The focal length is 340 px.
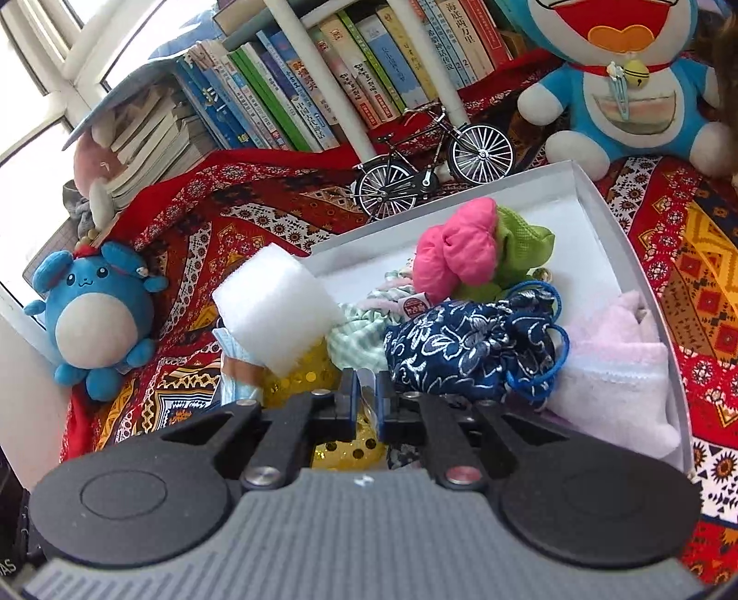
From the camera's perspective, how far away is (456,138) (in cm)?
31.5

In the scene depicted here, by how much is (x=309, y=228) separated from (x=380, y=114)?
0.166m

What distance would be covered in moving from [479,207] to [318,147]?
298 millimetres

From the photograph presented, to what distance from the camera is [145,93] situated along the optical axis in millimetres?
328

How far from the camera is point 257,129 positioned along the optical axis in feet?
1.195

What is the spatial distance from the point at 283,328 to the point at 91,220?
1.837ft

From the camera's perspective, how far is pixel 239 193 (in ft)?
1.291

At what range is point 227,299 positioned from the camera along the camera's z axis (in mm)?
187

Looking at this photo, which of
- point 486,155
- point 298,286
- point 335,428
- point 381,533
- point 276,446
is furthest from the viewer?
point 486,155

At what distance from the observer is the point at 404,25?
26.2 centimetres

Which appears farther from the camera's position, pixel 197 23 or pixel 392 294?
pixel 197 23

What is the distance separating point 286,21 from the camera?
268 millimetres

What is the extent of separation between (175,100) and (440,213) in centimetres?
36.7

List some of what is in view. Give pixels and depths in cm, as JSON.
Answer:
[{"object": "navy floral drawstring bag", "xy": [465, 346], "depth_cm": 12.6}, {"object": "green pouch", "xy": [525, 244], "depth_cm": 16.0}, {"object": "folded pale pink towel", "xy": [618, 369], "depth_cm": 10.1}, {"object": "pink bow", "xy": [454, 249], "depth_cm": 16.2}, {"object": "white box", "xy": [595, 199], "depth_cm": 18.4}]

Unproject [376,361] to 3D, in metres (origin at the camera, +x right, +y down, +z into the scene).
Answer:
(0.006, 0.034, 0.173)

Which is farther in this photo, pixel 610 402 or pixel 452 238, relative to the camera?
pixel 452 238

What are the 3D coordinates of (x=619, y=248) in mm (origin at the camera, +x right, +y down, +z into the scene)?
(147, -26, 158)

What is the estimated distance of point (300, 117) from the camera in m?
0.373
